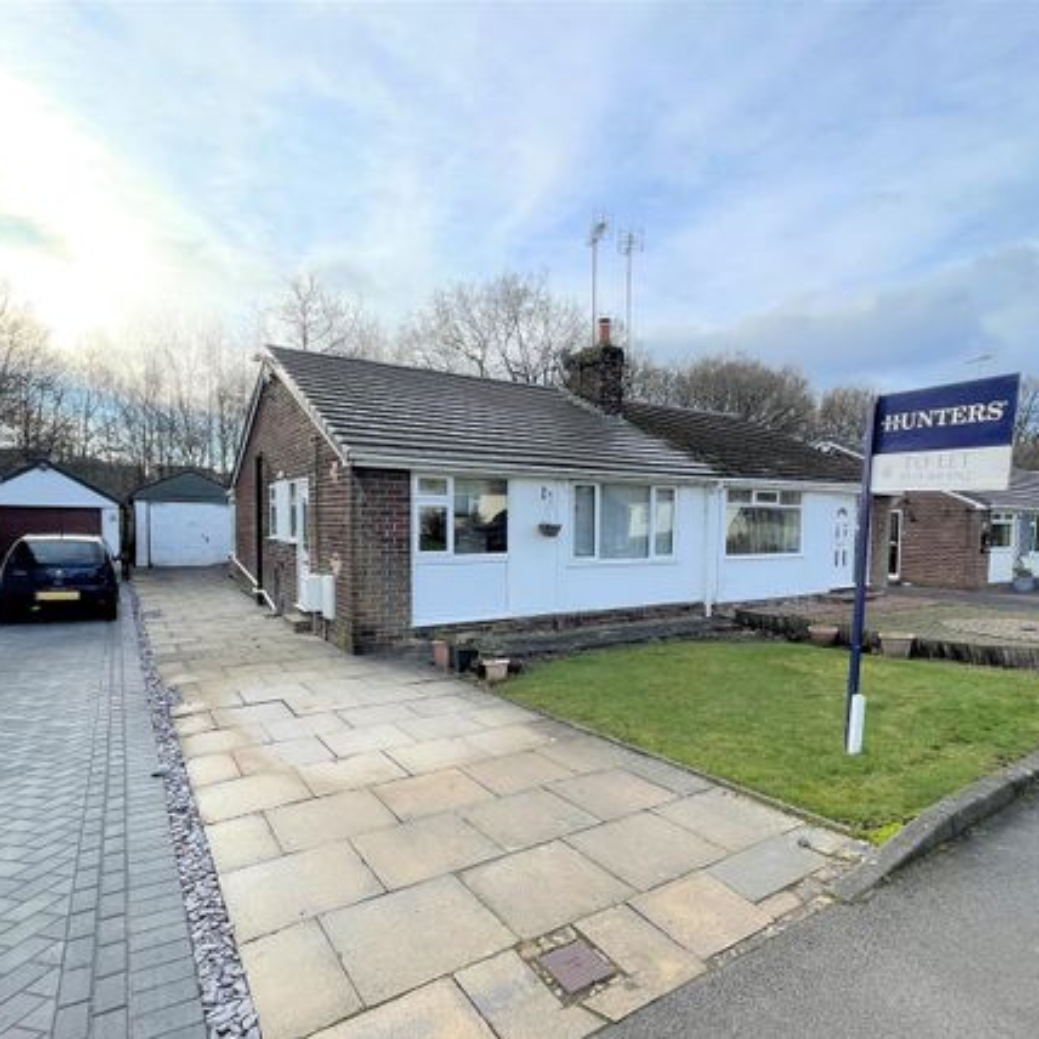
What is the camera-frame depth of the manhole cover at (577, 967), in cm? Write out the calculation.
Opposite edges: (548, 979), (603, 954)
Actual size across the line of sight ~ 24.9 cm
Size in the image = sqrt((603 - 548)**2 + (979 - 954)**2) = 60 px
Focal length ~ 650 px
Distance from the camera = focal length * actual size / size in the image = 650 * 24.9 / 60 = 269.7 cm
